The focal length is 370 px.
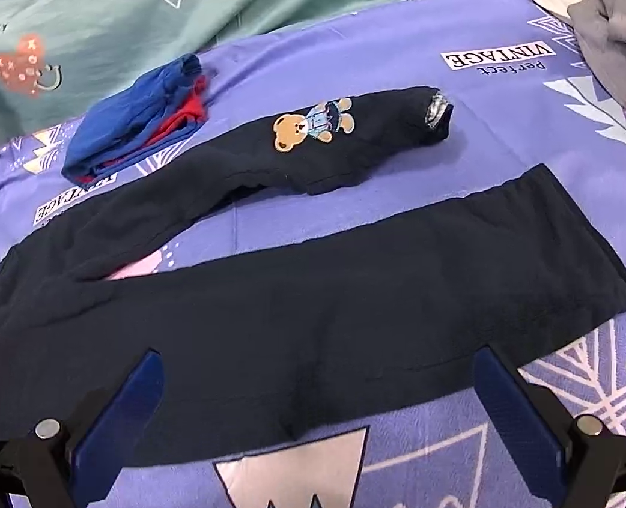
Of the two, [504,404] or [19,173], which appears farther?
[19,173]

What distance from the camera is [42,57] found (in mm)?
476

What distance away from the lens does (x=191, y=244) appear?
1.057 ft

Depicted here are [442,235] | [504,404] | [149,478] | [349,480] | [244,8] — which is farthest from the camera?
[244,8]

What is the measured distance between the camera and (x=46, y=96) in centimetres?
54.8

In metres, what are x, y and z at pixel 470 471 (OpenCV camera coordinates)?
(0.074, 0.105, 0.143)

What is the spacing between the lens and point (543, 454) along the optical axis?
63 millimetres

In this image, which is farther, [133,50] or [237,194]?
[133,50]

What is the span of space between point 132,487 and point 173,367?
9.0 cm

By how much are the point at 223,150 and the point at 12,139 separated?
2.247 ft

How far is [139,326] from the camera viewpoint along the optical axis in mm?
262

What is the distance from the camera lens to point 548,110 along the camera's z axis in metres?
0.310

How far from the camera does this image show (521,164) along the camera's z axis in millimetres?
269

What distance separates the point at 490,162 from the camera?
0.924 feet

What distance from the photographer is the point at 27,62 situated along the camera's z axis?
47.3 cm

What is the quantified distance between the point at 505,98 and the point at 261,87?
11.88 inches

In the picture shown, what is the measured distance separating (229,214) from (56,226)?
0.252m

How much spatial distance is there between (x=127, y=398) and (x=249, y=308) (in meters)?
0.162

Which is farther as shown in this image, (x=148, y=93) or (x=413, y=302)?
(x=148, y=93)

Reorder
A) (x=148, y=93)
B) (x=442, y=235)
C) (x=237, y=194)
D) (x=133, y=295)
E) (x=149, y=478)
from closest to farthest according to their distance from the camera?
(x=149, y=478) → (x=442, y=235) → (x=133, y=295) → (x=237, y=194) → (x=148, y=93)

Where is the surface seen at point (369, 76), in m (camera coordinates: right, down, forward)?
(0.067, -0.214, 0.406)

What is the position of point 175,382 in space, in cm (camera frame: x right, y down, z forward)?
(-9.2, 8.6, 22.4)

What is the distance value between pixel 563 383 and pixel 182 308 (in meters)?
0.255
